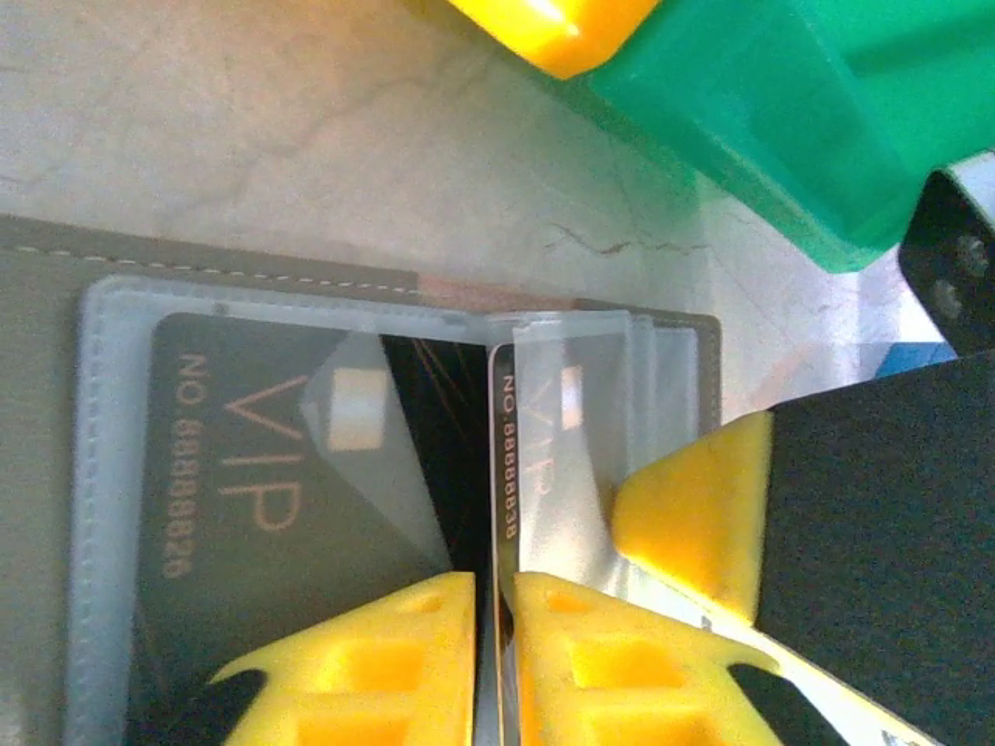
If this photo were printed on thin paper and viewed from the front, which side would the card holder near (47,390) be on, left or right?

left

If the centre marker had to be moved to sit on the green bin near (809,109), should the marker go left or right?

right

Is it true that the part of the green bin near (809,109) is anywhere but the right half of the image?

no

